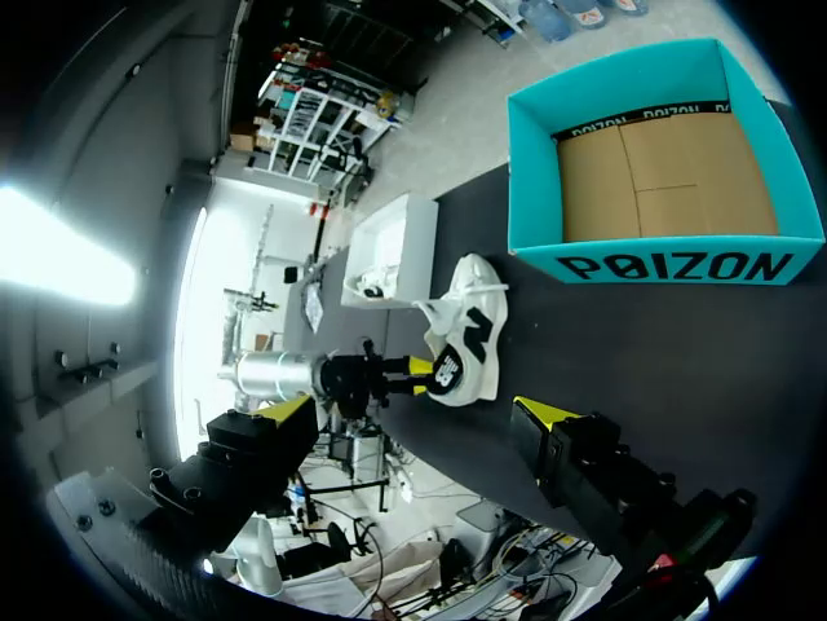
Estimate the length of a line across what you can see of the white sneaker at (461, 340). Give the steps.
Actual size ≈ 27.5 cm
Endpoints: (461, 259), (461, 405)
Size in pixels = 405 - 259 = 146 px
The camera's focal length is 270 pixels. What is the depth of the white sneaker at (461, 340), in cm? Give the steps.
Depth = focal length · actual size / size in pixels = 270 · 27.5 / 146 = 50.9 cm
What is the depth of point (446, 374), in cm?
44.9
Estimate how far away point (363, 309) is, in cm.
102.5
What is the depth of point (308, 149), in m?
4.159
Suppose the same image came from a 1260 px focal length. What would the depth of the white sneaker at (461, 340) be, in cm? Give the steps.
Depth = focal length · actual size / size in pixels = 1260 · 27.5 / 146 = 237.3 cm
